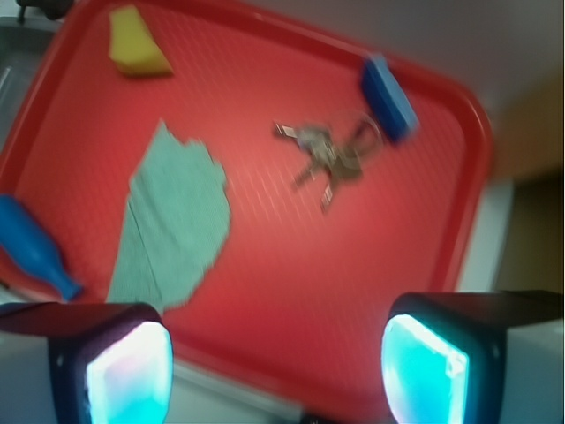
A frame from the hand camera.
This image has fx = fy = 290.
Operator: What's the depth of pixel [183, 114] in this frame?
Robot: Around 25.6cm
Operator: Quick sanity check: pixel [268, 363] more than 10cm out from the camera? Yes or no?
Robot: Yes
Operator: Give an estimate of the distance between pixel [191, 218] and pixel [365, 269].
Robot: Around 15.4cm
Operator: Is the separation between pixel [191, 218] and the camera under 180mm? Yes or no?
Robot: No
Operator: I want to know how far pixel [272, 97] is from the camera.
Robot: Around 25.9cm
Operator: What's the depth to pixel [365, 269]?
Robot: Around 24.7cm
